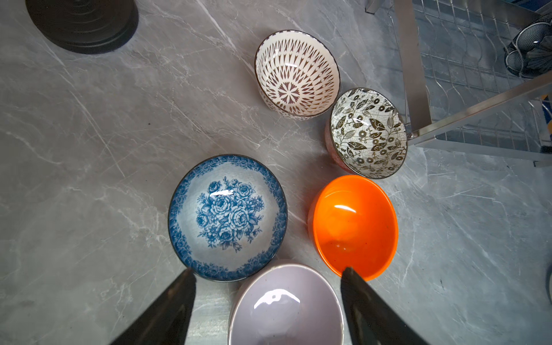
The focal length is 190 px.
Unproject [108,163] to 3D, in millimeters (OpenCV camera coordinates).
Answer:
(-189, -6, 227)

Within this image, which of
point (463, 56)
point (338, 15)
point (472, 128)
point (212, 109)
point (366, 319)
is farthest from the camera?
point (463, 56)

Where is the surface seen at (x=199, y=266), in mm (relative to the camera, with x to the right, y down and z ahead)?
(-67, 87, 186)

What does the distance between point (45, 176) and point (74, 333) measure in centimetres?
15.6

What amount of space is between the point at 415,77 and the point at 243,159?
282mm

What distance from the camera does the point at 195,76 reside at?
27.0 cm

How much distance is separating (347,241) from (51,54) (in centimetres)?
43.0

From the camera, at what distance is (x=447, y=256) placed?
0.312 m

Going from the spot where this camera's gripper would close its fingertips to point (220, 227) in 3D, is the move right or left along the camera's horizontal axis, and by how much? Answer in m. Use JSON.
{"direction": "left", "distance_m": 0.059}

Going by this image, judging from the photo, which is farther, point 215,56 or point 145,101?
point 215,56

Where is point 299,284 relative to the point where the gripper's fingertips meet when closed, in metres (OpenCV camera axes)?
(0.034, 0.071, 0.124)

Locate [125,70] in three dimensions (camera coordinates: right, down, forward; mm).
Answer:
(-187, -121, 250)

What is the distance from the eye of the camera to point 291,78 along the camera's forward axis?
288 mm

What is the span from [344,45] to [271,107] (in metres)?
0.218

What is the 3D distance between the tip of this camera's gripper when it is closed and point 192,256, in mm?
123

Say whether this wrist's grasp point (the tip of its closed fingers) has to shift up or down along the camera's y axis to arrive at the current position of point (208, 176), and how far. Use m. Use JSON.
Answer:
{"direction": "up", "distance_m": 0.043}

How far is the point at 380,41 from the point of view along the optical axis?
1.204 feet

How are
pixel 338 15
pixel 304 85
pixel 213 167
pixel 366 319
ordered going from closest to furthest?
pixel 366 319 < pixel 213 167 < pixel 304 85 < pixel 338 15

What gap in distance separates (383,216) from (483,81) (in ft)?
1.408

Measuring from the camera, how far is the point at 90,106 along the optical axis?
0.233 metres

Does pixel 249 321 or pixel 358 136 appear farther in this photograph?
pixel 358 136

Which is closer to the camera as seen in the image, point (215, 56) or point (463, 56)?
point (215, 56)

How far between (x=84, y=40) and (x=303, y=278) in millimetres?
364

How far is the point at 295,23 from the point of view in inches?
12.91

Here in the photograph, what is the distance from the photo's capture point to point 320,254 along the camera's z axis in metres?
0.208

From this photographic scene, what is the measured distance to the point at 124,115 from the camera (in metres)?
0.240

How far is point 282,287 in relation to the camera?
24.5cm
